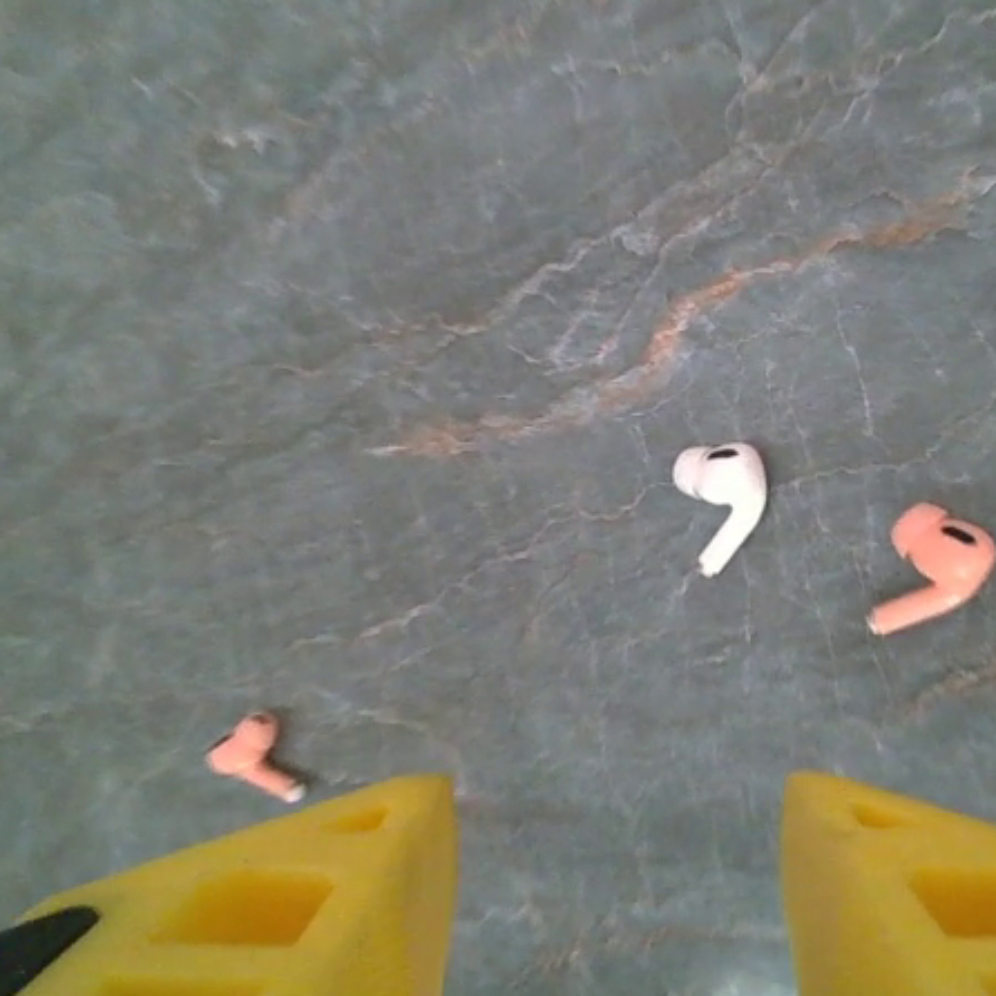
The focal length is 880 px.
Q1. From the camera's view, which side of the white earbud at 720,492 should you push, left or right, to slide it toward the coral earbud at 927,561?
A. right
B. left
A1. B

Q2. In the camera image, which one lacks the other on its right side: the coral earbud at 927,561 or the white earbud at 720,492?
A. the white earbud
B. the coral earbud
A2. B

